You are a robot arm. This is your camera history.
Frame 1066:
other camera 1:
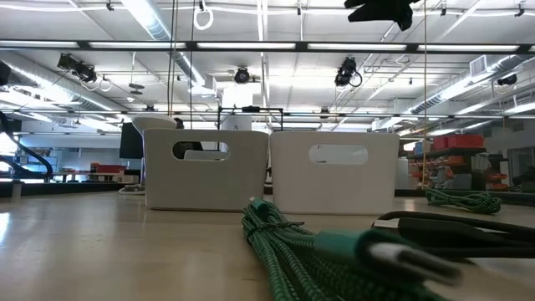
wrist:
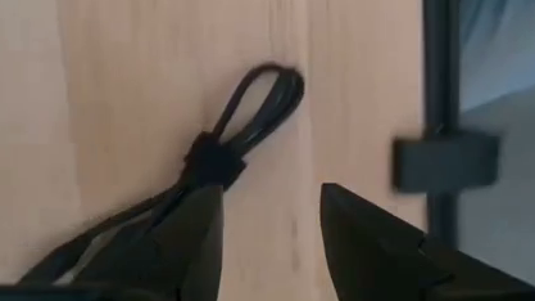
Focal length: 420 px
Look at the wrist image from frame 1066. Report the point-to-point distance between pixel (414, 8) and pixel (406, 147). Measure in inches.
2.4 inches
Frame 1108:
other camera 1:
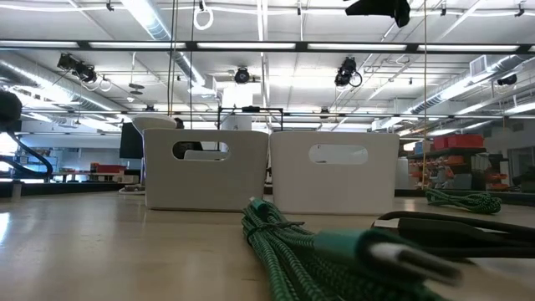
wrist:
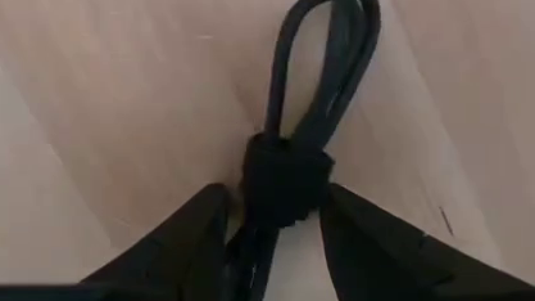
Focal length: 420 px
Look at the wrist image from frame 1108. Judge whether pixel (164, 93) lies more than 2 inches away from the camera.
yes
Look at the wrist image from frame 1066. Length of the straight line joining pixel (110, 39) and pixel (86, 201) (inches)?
2.3 inches
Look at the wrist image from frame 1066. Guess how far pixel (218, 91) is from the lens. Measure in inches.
6.2 inches
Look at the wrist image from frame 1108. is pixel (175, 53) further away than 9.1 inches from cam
no
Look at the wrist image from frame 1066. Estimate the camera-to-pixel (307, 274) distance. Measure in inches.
7.4 inches
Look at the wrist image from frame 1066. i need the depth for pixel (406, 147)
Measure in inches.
7.4 inches
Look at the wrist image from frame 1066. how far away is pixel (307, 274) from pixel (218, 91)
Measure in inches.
3.5 inches
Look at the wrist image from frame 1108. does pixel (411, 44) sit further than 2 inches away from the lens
yes
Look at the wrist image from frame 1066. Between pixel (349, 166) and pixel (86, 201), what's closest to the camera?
pixel (86, 201)
